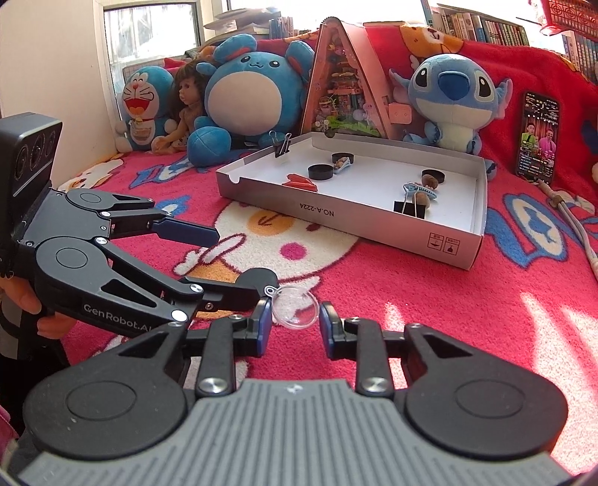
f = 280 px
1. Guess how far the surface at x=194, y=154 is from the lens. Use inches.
17.3 in or so.
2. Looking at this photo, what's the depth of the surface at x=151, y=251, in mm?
About 266 mm.
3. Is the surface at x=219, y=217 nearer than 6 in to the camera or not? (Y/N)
N
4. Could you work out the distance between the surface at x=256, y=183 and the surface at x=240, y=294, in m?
Around 0.160 m, point to point.
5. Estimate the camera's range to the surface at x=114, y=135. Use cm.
Roughly 64.2 cm from the viewpoint.
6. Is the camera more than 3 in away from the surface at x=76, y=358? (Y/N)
Y
